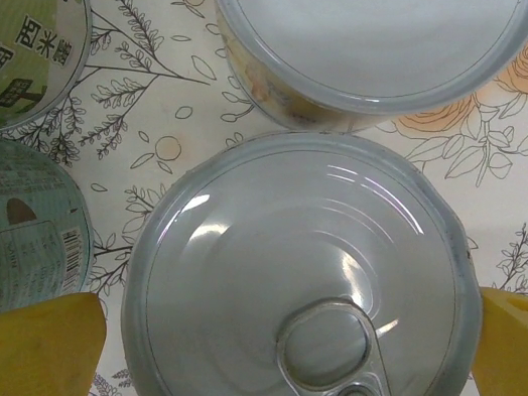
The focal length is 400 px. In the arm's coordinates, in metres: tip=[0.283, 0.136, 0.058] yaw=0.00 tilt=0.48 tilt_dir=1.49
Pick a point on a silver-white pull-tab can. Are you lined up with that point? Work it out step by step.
Silver-white pull-tab can: pixel (294, 243)
Spot straight below the gripper: (281, 311)
Offset right in the picture ≈ 0.002 m
Offset up in the picture ≈ 0.019 m
Picture right, in the arm's axes = (cos(yaw), sin(yaw)) = (cos(0.00), sin(0.00)) = (1.000, 0.000)
Picture up, in the arm's axes = (-sin(yaw), cos(yaw)) = (0.000, 1.000)
Move = offset right * picture right + offset up * picture up = 0.002 * (1.000, 0.000) + 0.019 * (0.000, 1.000) = (0.002, 0.019) m
New position = tip + move = (0.283, 0.136) + (0.002, 0.019) = (0.285, 0.155) m
Distance to move = sqrt(0.002^2 + 0.019^2) = 0.019 m
Lined up (within 0.02 m)? 0.019 < 0.02, so yes
